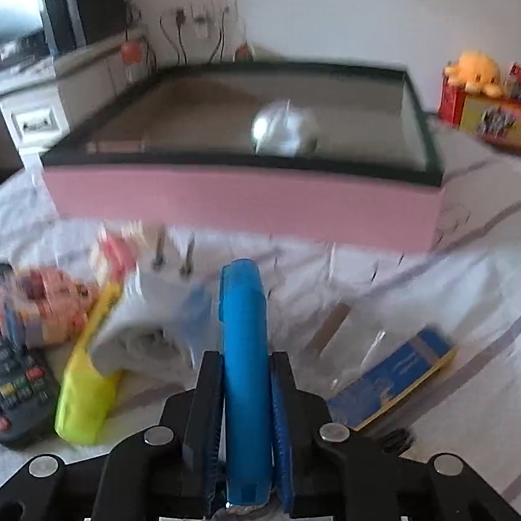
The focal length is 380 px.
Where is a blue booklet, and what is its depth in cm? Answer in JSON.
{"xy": [397, 371], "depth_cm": 14.5}
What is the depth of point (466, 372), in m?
0.150
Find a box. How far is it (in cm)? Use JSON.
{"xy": [244, 206], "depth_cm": 22.5}
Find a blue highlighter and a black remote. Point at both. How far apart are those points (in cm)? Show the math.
Blue highlighter: pixel (244, 352), depth ≈ 11.1 cm
Black remote: pixel (9, 358), depth ≈ 17.1 cm
Offset in the image plane ≈ 12.8 cm
Depth offset = 17.1 − 11.1 = 6.0 cm
Total distance = √(offset in the image plane² + depth offset²) = √(12.8² + 6.0²) = 14.1 cm
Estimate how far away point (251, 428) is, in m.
0.094
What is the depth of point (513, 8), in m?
0.768
